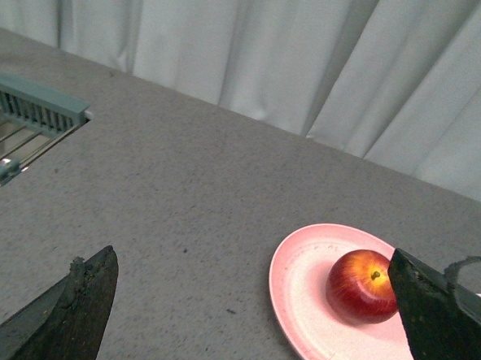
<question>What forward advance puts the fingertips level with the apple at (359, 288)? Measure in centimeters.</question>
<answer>~17 cm</answer>
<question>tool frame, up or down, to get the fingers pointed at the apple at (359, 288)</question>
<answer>down</answer>
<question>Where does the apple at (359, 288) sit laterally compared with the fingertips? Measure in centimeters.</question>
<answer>right by 14 cm</answer>
